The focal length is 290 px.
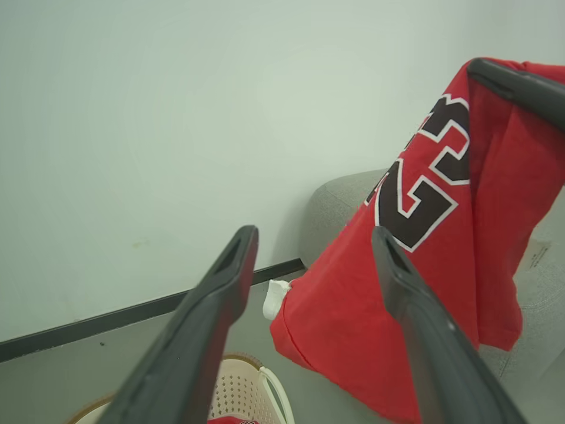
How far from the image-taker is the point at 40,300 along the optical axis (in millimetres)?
604

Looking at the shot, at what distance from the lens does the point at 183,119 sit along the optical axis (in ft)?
1.905

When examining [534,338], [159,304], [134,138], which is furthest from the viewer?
[159,304]

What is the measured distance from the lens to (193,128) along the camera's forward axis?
0.597 m

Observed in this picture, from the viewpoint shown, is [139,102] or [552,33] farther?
[552,33]

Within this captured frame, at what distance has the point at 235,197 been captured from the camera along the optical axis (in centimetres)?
70.5

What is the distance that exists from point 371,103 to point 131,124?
1.847 ft

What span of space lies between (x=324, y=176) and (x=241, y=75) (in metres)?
0.333

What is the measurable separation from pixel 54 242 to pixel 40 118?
23.0 centimetres

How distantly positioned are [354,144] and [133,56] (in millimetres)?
535

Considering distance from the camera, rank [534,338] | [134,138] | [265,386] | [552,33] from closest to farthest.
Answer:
[534,338] → [265,386] → [134,138] → [552,33]

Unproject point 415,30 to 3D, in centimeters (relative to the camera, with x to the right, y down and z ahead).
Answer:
(33.9, -46.6, 70.5)

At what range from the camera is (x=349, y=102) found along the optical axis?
2.365 feet

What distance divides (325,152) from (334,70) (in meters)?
0.193

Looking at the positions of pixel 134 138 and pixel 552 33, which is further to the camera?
pixel 552 33

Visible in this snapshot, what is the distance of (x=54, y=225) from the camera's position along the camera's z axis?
56.1 centimetres

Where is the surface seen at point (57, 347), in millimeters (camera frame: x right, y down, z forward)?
(-499, 300, 647)

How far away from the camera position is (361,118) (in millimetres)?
758

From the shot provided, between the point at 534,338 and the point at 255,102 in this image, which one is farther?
the point at 255,102

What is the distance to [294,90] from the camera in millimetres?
649

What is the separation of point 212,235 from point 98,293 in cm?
27.4

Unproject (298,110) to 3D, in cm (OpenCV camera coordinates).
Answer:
(3.9, -23.7, 67.5)

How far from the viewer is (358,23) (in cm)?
63.7
